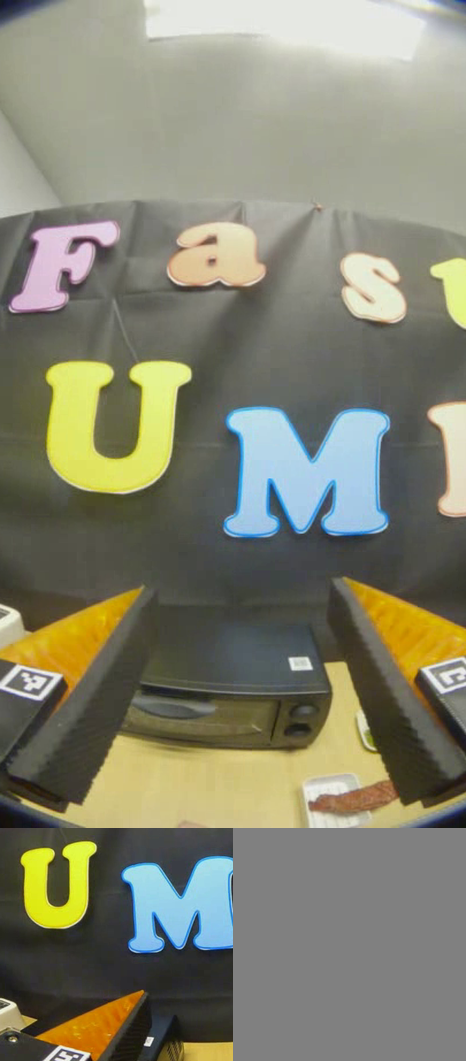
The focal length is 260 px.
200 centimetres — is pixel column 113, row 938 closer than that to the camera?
Yes
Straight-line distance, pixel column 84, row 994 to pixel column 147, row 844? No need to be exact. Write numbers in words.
Fifty-nine centimetres
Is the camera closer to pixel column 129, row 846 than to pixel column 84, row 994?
Yes
